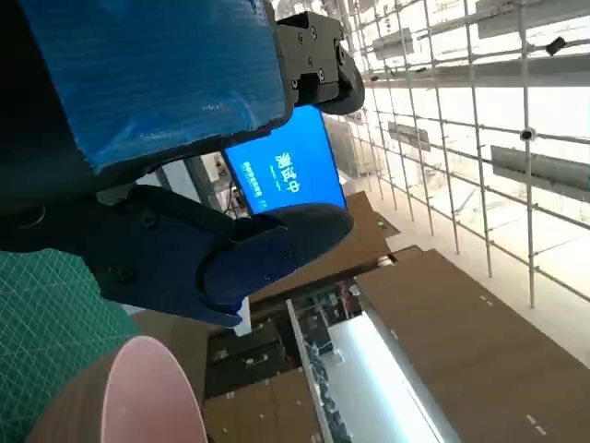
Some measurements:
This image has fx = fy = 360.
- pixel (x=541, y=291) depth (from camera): 3090 mm.
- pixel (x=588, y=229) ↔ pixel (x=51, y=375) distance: 3323 mm.
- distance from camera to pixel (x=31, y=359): 303 mm.
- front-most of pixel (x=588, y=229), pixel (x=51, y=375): Pixel (x=51, y=375).
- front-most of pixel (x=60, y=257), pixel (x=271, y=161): Pixel (x=60, y=257).
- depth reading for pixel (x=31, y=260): 344 mm.
